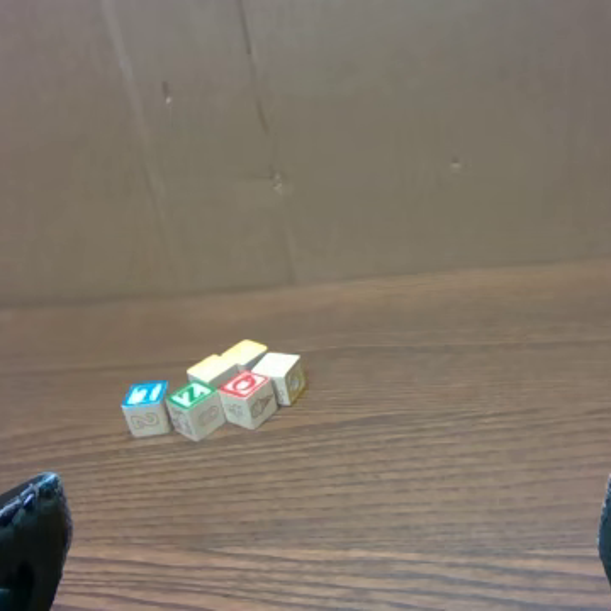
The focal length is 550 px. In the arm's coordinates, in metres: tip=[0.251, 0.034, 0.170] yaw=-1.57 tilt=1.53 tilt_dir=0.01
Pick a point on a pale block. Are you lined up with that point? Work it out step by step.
Pale block: pixel (280, 365)
Spot straight below the gripper: below the picture
Error right in the picture ≈ -0.068 m
Error up in the picture ≈ 0.297 m
Picture right, in the arm's axes = (cos(yaw), sin(yaw)) = (cos(-1.57), sin(-1.57)) = (0.001, -1.000)
Picture up, in the arm's axes = (-sin(yaw), cos(yaw)) = (1.000, 0.001)
Move = error right × picture right + error up × picture up = -0.068 × (0.001, -1.000) + 0.297 × (1.000, 0.001) = (0.297, 0.068) m
Target = tip + move = (0.251, 0.034) + (0.297, 0.068) = (0.548, 0.102) m
Distance to move = √(0.297² + 0.068²) = 0.305 m
Lined up (within 0.02 m)? 0.305 ≥ 0.02, so no
